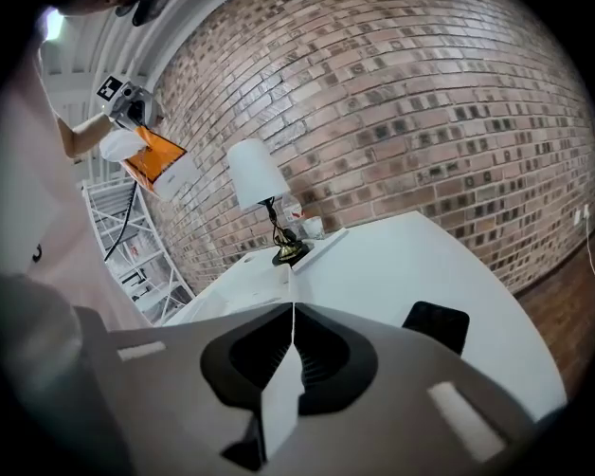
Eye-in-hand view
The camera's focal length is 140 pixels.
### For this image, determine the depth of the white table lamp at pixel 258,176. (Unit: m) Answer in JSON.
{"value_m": 0.42}

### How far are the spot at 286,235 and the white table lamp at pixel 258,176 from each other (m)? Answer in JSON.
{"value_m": 0.22}

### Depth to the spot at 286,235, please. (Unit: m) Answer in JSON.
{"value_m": 0.49}

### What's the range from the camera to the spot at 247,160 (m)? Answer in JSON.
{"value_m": 0.41}

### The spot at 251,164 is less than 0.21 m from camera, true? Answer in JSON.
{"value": false}

